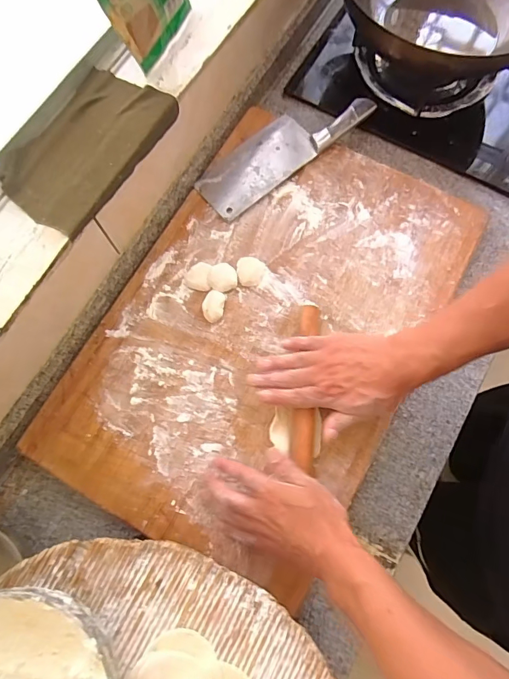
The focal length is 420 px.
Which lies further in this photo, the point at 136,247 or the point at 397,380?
the point at 136,247

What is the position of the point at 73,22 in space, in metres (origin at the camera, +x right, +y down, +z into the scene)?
(-0.352, -0.617, 0.813)

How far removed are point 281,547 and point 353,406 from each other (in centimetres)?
16.8

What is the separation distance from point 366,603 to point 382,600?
1.5cm

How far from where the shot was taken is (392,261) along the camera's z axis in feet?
1.871

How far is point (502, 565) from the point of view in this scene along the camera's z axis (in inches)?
18.35

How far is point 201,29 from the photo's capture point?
538 millimetres

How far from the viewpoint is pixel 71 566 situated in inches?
15.69

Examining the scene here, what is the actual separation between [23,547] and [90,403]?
7.41 inches

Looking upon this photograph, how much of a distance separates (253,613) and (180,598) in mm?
69

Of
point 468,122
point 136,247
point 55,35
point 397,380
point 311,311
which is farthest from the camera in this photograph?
point 55,35

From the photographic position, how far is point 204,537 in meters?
0.488

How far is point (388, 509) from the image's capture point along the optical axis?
51.3cm

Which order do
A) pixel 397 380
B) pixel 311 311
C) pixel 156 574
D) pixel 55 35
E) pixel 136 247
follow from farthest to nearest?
pixel 55 35
pixel 136 247
pixel 311 311
pixel 397 380
pixel 156 574

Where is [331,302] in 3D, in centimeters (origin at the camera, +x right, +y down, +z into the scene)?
(10.4, -4.9, 55.9)

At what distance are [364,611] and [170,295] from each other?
1.371 ft

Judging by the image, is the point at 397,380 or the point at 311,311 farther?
the point at 311,311

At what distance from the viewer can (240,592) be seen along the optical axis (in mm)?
388

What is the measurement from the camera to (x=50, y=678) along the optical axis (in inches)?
13.18

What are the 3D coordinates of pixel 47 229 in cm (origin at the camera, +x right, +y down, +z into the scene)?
(-22.6, -12.0, 45.5)

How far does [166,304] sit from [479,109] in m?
0.573

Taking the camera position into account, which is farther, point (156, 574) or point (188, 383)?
point (188, 383)

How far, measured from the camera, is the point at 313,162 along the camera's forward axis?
24.23 inches
